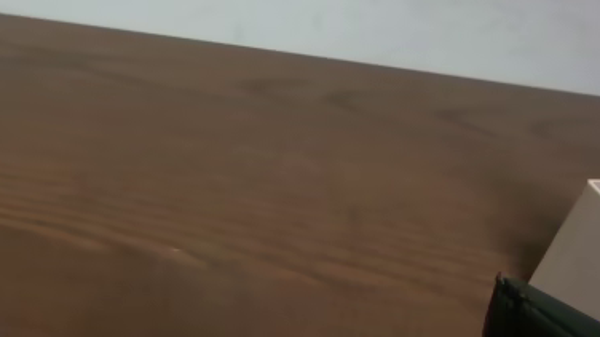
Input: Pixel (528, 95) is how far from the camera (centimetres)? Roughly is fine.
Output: 62
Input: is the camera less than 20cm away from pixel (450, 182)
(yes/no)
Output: No
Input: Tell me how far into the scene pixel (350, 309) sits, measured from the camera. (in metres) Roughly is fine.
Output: 0.32
